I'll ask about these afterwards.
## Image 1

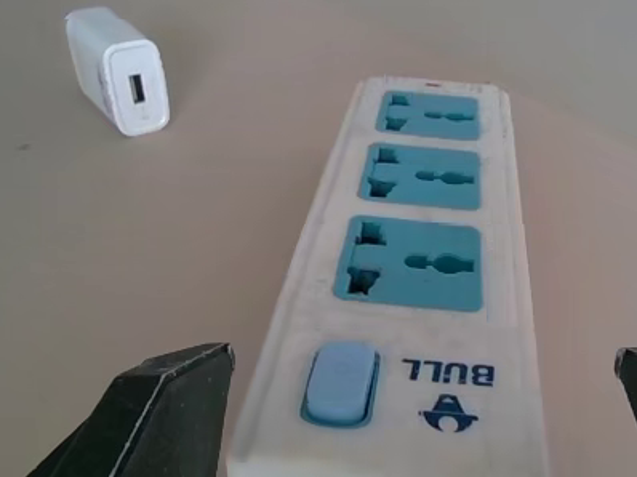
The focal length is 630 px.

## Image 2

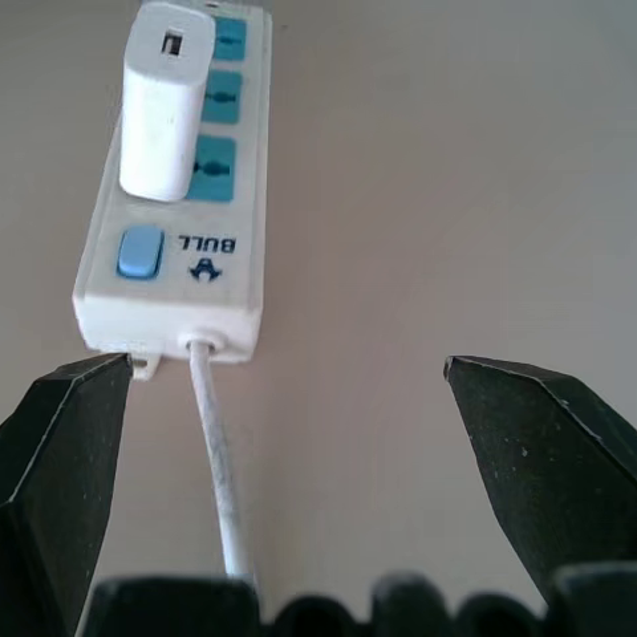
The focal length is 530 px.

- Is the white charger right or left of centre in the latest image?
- left
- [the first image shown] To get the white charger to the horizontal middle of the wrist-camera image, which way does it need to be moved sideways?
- right
